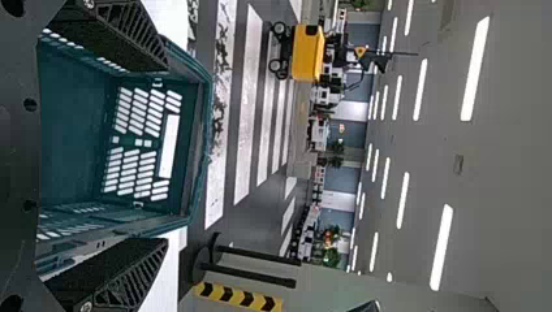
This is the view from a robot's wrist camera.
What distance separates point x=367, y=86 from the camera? 44.8 ft
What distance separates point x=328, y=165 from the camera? 47.0 ft
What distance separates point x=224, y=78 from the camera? 8.6 ft
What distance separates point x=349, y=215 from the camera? 46.3 ft
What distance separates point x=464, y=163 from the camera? 11.6 ft
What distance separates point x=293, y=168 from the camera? 22.4 ft
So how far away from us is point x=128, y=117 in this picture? 1.3 ft
